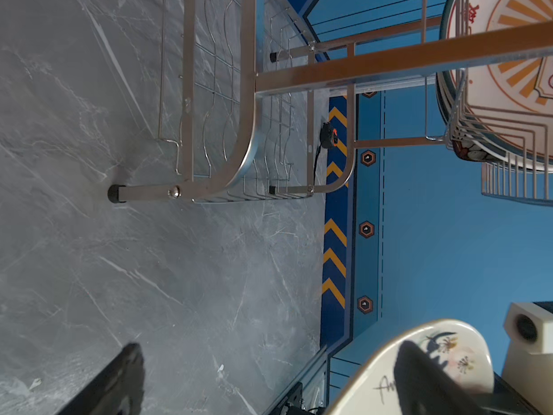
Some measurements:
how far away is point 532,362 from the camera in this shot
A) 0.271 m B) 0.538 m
A)
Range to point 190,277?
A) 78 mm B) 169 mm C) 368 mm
C)
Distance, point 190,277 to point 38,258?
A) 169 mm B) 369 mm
A)
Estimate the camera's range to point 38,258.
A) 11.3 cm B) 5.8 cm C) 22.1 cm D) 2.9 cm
C)
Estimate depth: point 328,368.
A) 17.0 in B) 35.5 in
B)
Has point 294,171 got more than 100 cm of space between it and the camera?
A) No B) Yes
A)
